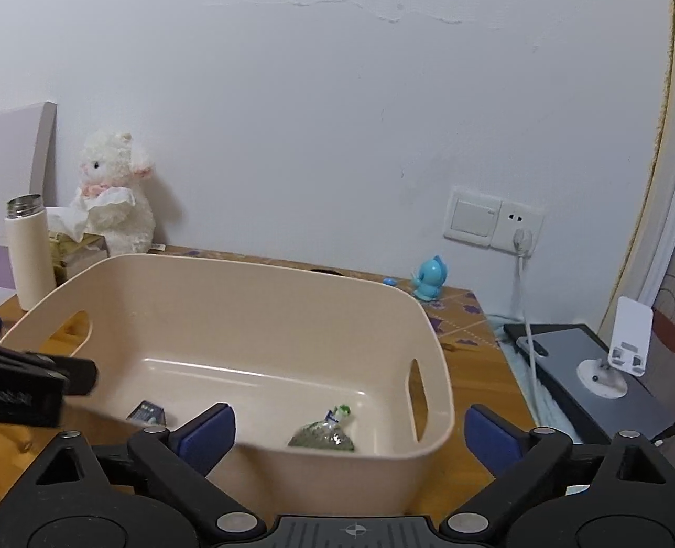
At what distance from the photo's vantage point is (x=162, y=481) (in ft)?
0.210

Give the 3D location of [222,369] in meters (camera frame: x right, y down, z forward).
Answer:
(-0.120, 0.097, 0.384)

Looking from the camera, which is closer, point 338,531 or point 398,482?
point 338,531

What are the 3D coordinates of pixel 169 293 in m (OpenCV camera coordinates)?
(-0.166, 0.016, 0.361)

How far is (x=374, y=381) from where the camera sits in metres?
0.367

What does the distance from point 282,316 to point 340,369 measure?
0.252 feet

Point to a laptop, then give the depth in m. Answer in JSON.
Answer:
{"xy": [625, 413], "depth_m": 0.447}

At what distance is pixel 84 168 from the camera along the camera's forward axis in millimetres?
543

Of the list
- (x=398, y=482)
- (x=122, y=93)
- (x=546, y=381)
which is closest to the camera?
(x=398, y=482)

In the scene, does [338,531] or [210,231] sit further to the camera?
[210,231]

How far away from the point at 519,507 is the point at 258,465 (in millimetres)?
138

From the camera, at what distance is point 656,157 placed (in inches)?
21.84

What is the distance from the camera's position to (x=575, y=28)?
49.2 centimetres

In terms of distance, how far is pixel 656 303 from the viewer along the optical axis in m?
0.595

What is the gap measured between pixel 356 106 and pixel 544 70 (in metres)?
0.331

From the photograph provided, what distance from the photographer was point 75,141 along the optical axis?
0.630 m

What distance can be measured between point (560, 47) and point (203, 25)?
1.982 ft

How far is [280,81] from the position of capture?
22.99 inches
